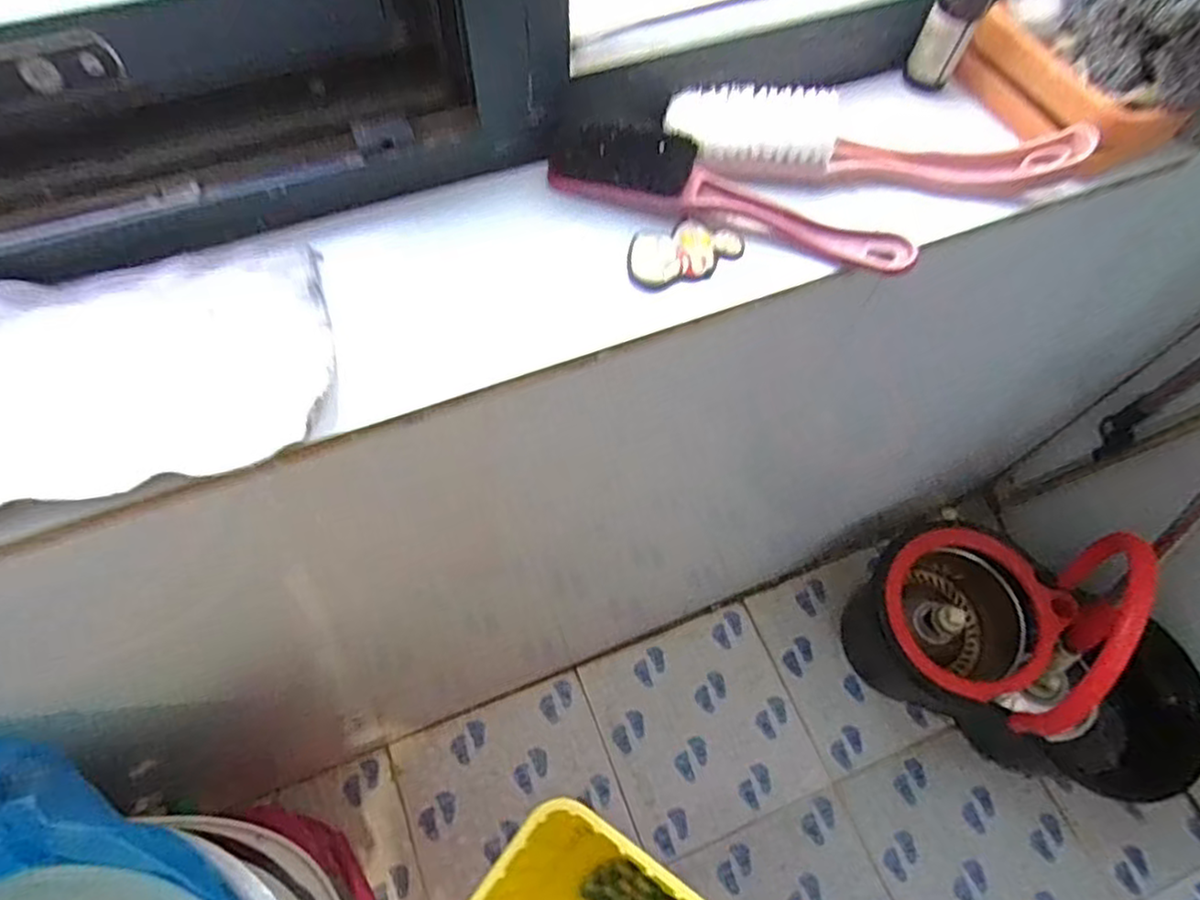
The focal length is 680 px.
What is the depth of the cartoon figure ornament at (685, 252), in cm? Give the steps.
Opposite edges: (626, 269), (744, 240)
True size parallel to the image plane ≈ 6.4 cm
Apparent size = √((744 − 626)² + (269 − 240)²) = 122 px
Depth = focal length × true size / apparent size = 680 × 6.4 / 122 = 35.7 cm
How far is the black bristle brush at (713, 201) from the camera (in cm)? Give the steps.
Opposite edges: (552, 153), (916, 248)
True size parallel to the image plane ≈ 19.7 cm
Apparent size = √((916 − 552)² + (248 − 153)²) = 376 px
Depth = focal length × true size / apparent size = 680 × 19.7 / 376 = 35.6 cm
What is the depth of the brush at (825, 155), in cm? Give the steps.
Opposite edges: (663, 121), (1084, 161)
True size parallel to the image plane ≈ 23.5 cm
Apparent size = √((1084 − 663)² + (161 − 121)²) = 423 px
Depth = focal length × true size / apparent size = 680 × 23.5 / 423 = 37.8 cm
